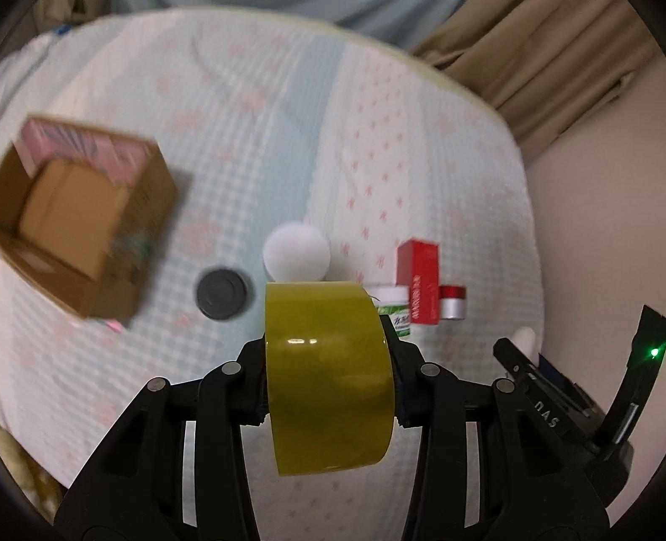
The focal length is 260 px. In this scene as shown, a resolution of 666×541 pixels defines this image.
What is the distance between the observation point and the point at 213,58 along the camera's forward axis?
304 mm

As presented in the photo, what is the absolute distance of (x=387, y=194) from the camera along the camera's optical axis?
13.04 inches

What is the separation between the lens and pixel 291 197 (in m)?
0.293

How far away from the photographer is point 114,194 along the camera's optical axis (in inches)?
6.36

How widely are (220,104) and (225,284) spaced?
0.849 ft

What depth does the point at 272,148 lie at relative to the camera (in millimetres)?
297

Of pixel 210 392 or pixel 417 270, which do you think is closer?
pixel 210 392

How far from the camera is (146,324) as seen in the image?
0.206 metres

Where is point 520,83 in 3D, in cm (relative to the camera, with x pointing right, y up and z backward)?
(50.1, 48.8, -41.0)

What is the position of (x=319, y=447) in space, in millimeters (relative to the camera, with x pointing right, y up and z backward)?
(-5, -62, -75)

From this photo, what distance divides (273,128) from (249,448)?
0.379 meters

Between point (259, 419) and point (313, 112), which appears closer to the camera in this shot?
point (259, 419)

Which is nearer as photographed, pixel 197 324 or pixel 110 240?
pixel 110 240

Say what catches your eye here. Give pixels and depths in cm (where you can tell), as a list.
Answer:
- checked bedspread (248, 124): 29.3 cm
- green-labelled white jar (393, 307): 27.9 cm
- open cardboard box (79, 217)
- white round jar (297, 253): 26.7 cm
- red-lidded silver jar (452, 302): 30.9 cm
- pink packet (79, 145)

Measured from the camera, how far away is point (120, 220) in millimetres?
172

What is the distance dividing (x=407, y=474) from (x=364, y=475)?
61 millimetres

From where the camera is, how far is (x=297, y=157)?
1.001 ft

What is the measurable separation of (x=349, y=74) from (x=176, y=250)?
0.409 meters
